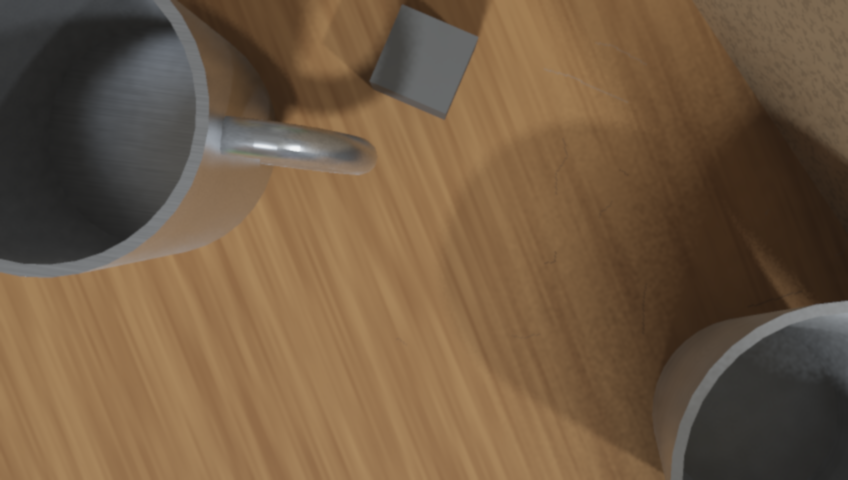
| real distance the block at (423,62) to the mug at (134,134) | 10.0 centimetres. |
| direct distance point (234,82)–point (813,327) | 18.5 centimetres. |
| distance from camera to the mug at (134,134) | 35.8 centimetres. |
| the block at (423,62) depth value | 33.5 centimetres. |
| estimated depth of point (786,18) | 29.8 centimetres. |
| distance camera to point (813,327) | 32.7 centimetres. |
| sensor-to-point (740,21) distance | 33.1 centimetres. |
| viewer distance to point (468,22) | 36.0 centimetres. |
